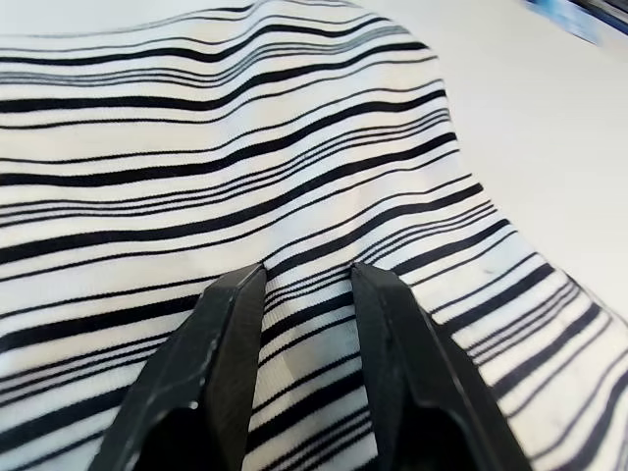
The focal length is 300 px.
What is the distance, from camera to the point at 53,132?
100 mm

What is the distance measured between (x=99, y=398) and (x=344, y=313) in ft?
0.230

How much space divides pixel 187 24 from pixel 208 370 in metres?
0.155

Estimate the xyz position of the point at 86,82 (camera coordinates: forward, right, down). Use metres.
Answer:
(0.115, -0.088, -0.066)

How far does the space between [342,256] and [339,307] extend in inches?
0.72

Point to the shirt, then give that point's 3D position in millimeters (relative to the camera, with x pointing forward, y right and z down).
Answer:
(294, 136), at (123, -8, -48)

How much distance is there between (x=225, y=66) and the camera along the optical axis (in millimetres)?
132

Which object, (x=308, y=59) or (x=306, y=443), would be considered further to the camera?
(x=308, y=59)

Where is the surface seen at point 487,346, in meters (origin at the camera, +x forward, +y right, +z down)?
(0.099, 0.058, 0.031)

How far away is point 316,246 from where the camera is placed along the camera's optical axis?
0.347 ft

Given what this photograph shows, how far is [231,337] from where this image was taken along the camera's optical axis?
6.4 cm

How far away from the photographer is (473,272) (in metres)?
0.114

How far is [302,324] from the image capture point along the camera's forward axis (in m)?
0.097

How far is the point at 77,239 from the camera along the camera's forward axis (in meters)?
0.087

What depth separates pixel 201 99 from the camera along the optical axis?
123 millimetres

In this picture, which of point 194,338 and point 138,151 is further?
point 138,151

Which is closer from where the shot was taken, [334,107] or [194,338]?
[194,338]

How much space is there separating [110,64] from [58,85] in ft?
0.072
